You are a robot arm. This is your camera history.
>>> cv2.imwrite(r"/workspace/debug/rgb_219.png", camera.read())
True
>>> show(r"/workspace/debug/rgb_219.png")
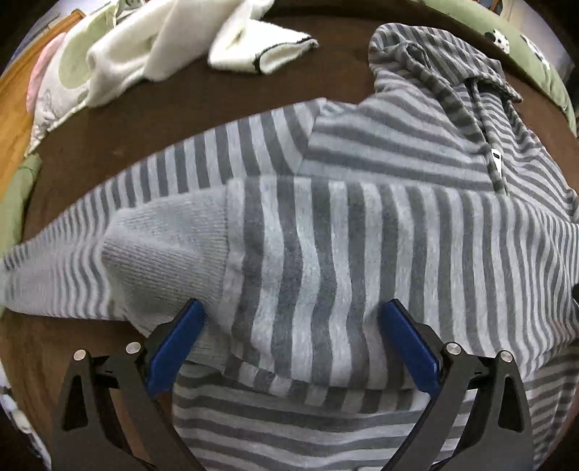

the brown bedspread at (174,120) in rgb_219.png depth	19.0 cm
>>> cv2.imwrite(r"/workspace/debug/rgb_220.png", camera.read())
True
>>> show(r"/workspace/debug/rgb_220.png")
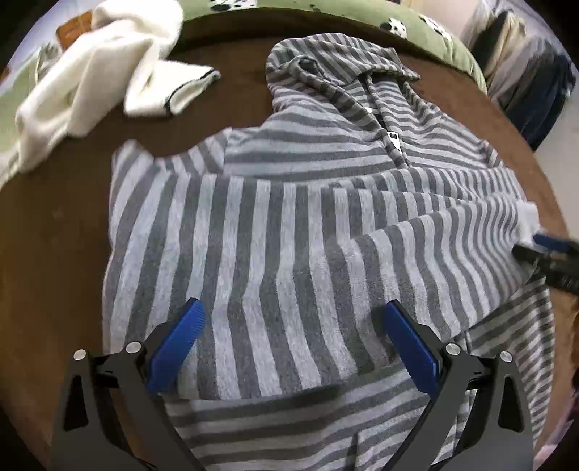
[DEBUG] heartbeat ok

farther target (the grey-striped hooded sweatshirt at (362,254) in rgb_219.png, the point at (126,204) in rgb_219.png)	The point at (126,204) in rgb_219.png
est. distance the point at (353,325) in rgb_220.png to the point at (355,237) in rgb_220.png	5.3 cm
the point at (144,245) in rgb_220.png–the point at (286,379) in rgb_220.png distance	10.4 cm
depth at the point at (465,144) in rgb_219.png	13.4 cm
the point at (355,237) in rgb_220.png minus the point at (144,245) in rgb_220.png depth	2.7 cm
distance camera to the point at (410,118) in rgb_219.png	12.8 cm
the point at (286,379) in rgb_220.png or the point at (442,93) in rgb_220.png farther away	The point at (442,93) in rgb_220.png
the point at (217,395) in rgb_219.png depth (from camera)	9.6 cm
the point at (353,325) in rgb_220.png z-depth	10.9 cm
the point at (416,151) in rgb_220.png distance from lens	18.3 cm
